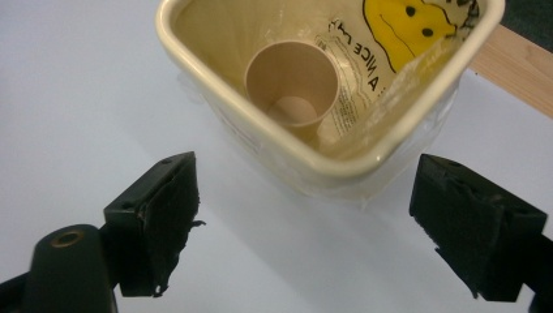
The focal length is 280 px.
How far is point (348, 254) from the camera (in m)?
0.264
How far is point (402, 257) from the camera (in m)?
0.263
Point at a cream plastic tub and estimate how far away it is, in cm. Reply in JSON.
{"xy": [261, 123], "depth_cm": 14.1}
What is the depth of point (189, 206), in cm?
8.8
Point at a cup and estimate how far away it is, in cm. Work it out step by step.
Pixel: (292, 84)
Edges: (258, 55), (327, 109)
Apparent span = √((327 − 258)² + (109 − 55)²) = 88 px
Physical span ≈ 7.8 cm
Depth = focal length × physical span / apparent span = 280 × 7.8 / 88 = 24.8 cm
